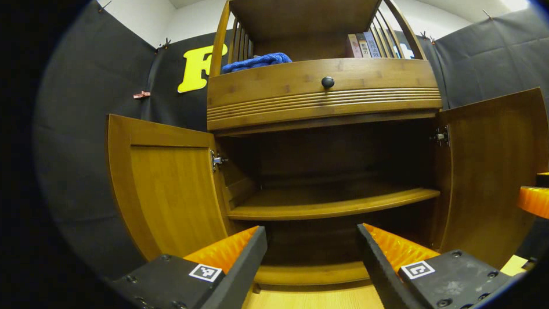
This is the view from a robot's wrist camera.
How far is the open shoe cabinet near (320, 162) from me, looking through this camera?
The estimated depth of the open shoe cabinet near (320, 162) from the camera is 0.720 m.

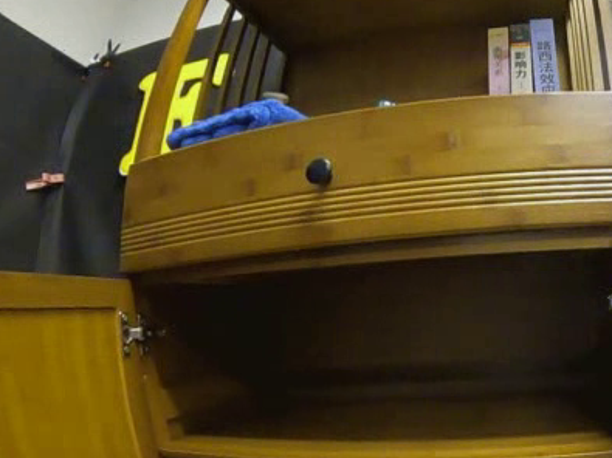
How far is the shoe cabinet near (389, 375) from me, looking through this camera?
The estimated depth of the shoe cabinet near (389, 375) from the camera is 0.786 m.

